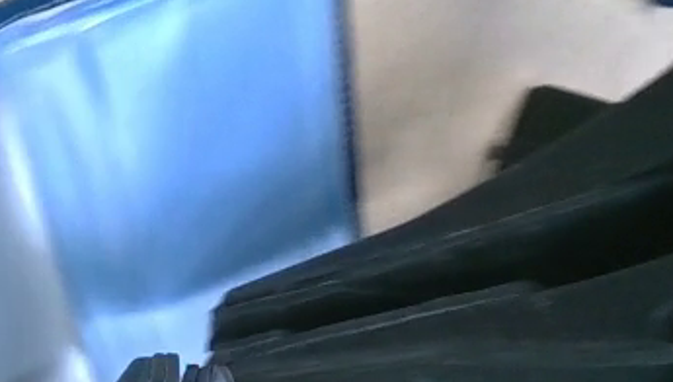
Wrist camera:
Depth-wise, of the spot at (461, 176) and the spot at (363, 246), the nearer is the spot at (363, 246).
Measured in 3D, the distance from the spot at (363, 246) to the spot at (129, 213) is 4.7 cm.
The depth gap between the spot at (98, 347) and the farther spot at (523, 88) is 10.6 cm.
